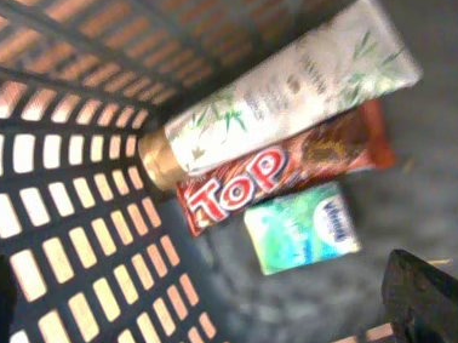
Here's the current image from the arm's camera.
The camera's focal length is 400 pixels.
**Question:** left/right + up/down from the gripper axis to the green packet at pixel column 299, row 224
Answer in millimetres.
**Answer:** right 72 millimeters, then down 115 millimeters

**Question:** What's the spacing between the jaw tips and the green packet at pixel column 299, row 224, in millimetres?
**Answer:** 211 millimeters

